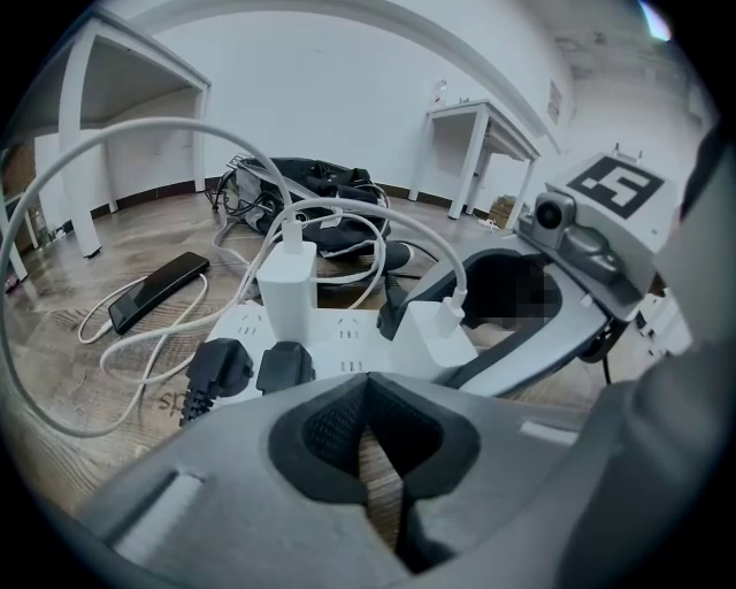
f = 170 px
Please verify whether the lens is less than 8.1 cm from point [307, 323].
no

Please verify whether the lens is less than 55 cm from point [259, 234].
yes

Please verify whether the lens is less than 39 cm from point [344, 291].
yes

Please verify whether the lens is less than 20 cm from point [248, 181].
no

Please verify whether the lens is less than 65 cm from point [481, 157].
no

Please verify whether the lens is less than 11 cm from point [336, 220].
no

